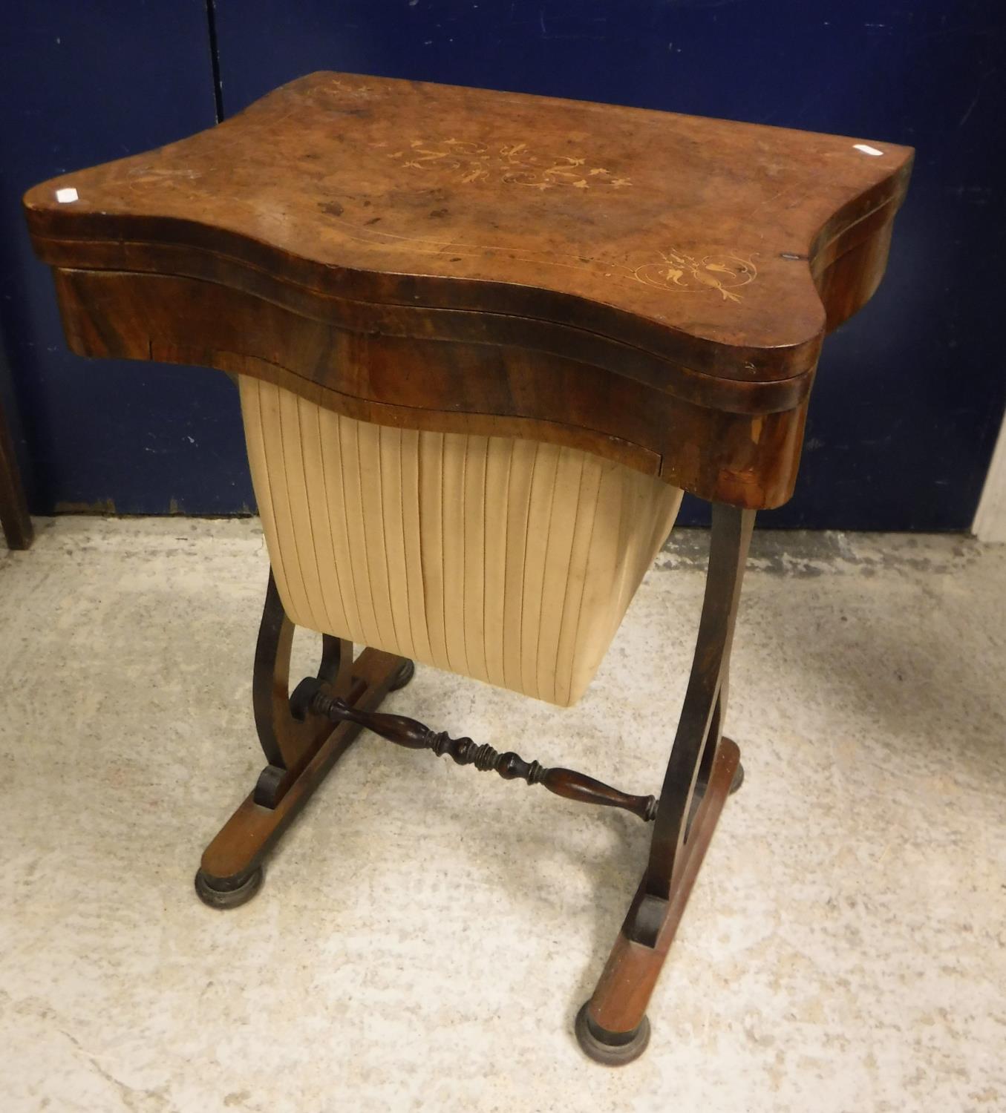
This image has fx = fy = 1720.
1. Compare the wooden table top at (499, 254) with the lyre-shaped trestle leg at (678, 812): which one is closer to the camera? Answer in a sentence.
The wooden table top is closer.
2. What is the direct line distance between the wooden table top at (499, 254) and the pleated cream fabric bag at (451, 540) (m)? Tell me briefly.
Around 0.27 m, point to point.
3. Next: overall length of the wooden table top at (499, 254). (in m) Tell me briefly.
Roughly 0.62 m.
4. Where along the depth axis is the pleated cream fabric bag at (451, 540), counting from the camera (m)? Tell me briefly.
Around 1.40 m.
